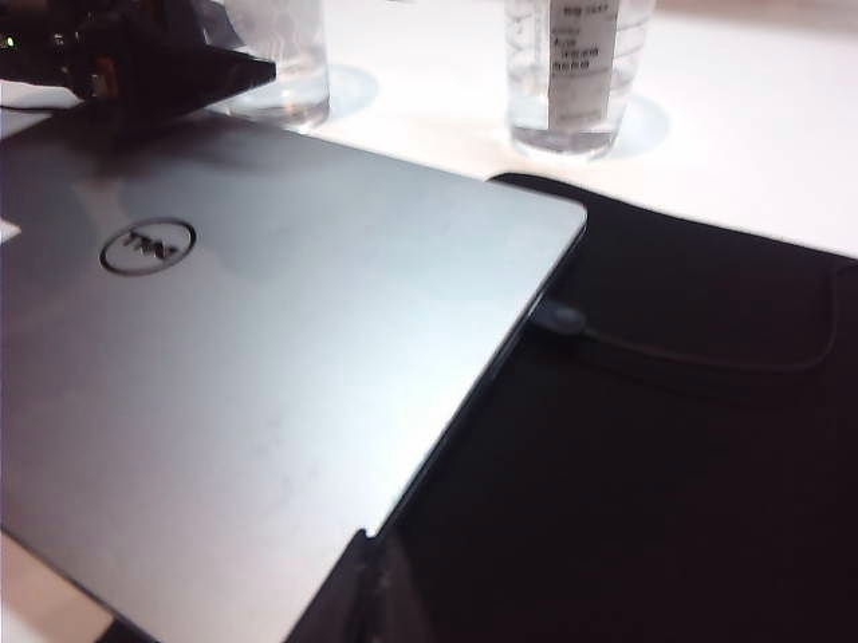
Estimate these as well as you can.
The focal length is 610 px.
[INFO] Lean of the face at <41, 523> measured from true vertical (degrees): 87
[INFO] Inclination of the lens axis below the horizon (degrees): 44
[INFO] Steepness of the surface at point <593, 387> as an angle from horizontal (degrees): 1
